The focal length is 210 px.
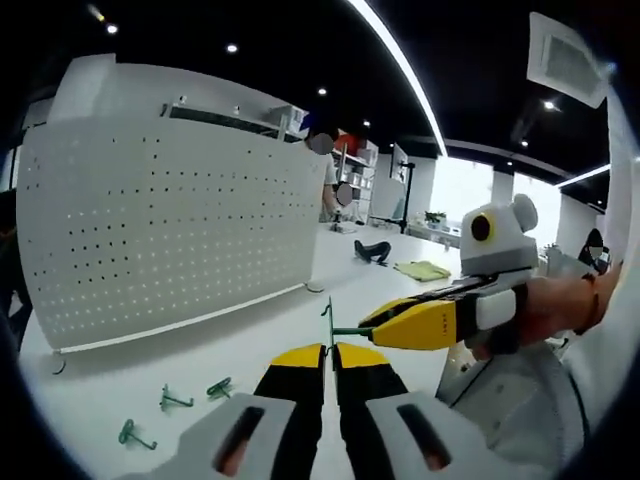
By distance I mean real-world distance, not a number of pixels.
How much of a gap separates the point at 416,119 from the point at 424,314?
4.867 metres

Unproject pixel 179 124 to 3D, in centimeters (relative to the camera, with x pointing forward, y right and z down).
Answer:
(23.5, -23.1, -19.1)

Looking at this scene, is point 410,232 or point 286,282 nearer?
point 286,282

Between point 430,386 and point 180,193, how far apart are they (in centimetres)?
52.1

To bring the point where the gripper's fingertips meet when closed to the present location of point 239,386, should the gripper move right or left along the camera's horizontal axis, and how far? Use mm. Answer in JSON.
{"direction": "left", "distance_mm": 120}

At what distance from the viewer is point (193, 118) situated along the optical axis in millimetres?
1771

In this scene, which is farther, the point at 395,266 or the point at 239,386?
the point at 395,266

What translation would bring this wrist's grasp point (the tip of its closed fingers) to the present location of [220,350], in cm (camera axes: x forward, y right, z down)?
(17.2, -17.5, 12.9)

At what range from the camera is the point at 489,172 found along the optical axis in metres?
3.900

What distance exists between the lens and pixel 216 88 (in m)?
1.994

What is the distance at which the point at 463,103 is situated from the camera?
239.3 centimetres

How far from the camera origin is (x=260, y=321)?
404mm

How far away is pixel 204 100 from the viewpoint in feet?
6.372

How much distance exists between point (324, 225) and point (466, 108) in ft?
11.254

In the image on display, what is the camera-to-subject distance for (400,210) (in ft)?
6.836

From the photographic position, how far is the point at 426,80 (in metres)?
2.170

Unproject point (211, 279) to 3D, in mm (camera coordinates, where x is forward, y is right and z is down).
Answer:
(366, -221, 67)

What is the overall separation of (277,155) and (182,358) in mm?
430

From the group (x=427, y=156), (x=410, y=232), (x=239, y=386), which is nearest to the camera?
(x=239, y=386)

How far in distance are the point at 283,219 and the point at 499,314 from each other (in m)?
0.453

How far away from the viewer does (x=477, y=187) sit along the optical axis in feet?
13.549

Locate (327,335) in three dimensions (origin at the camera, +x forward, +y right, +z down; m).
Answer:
(0.394, 0.005, 0.180)

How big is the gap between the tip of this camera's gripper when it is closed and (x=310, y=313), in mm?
363

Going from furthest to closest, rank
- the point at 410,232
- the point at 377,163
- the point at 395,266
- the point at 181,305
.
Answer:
1. the point at 377,163
2. the point at 410,232
3. the point at 395,266
4. the point at 181,305

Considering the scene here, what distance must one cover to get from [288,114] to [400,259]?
8.538ft

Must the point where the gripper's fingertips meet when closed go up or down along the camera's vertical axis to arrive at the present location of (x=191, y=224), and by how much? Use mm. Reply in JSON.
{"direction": "up", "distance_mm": 86}

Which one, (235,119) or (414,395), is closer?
(414,395)
